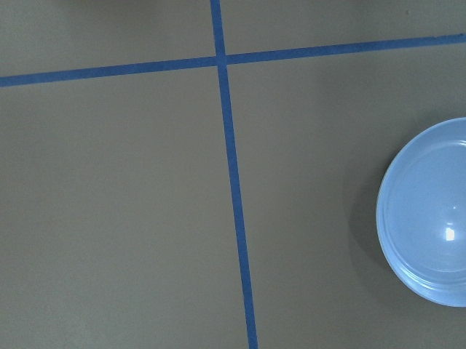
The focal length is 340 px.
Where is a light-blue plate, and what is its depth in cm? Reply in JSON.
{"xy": [429, 219], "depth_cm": 37.7}
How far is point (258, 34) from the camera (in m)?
0.357
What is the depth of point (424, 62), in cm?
37.0
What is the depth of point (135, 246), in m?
0.363
